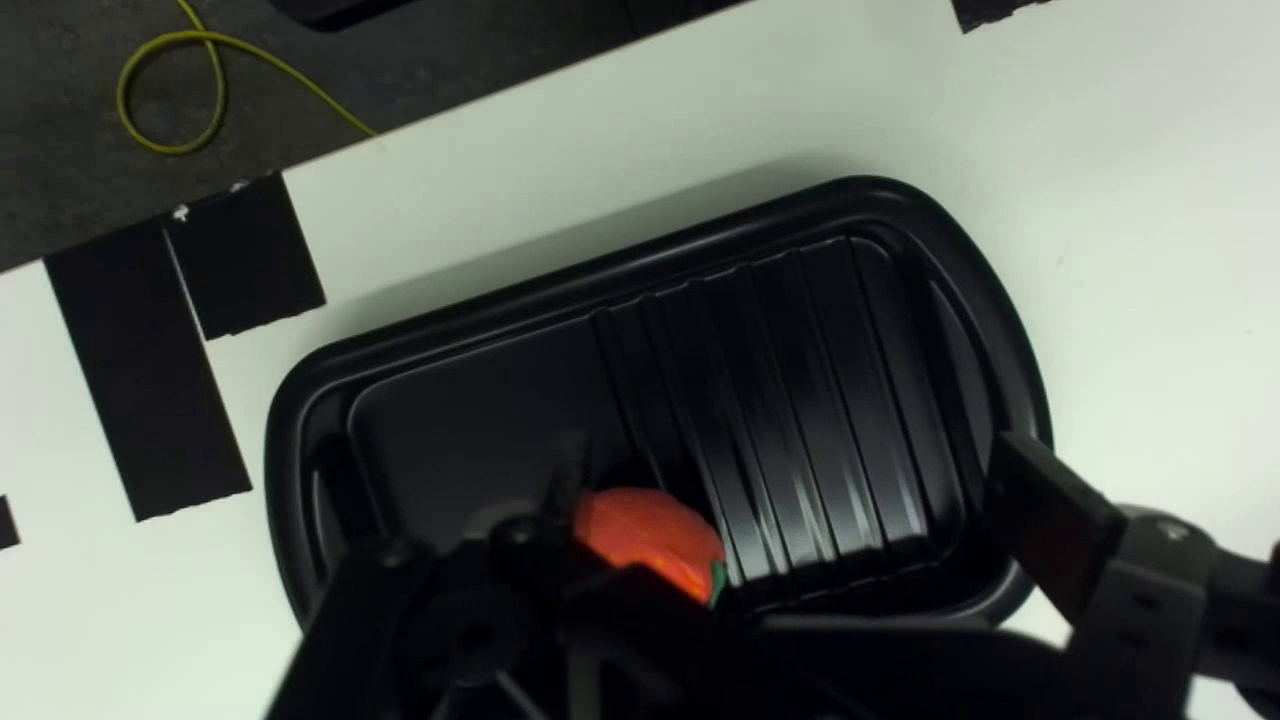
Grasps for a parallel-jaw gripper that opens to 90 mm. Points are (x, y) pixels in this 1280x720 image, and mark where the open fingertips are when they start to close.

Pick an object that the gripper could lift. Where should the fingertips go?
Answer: [[579, 230], [606, 335]]

